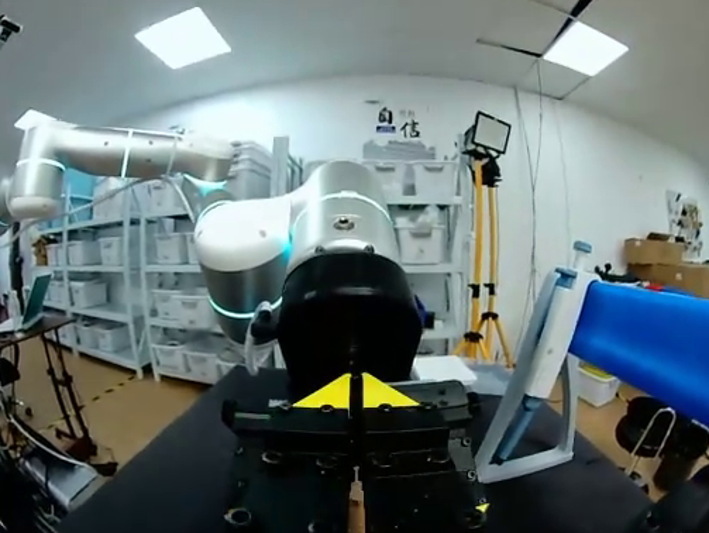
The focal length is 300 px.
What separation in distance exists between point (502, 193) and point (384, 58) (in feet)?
4.94

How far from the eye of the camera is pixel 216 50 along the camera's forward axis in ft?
5.41

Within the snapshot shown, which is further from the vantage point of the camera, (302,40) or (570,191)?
(570,191)

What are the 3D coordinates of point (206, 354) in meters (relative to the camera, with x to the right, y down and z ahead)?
(-1.043, 0.616, 1.844)

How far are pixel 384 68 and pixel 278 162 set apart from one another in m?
1.33

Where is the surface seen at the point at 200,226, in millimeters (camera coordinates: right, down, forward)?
(-156, -41, 272)

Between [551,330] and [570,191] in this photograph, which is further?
[570,191]

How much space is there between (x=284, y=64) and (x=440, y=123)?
143.0 cm

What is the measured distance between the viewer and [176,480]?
0.27 metres

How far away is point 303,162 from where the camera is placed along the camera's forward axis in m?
2.32

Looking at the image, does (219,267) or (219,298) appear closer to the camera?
(219,267)

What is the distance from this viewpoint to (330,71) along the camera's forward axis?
220.2cm

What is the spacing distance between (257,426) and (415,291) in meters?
2.23

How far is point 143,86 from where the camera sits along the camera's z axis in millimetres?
1882

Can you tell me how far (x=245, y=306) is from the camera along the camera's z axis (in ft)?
0.97

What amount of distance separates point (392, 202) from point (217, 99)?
207.2cm

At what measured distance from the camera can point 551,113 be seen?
7.158ft

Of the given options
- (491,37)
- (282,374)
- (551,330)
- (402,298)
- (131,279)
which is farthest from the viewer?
(131,279)

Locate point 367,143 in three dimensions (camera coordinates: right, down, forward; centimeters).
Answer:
(10.1, -100.9, 228.9)

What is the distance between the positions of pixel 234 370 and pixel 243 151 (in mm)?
1602

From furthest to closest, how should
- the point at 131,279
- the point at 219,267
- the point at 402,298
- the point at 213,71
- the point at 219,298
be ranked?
the point at 131,279, the point at 213,71, the point at 219,298, the point at 219,267, the point at 402,298

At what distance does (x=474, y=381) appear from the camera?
18.59 inches

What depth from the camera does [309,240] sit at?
0.23m
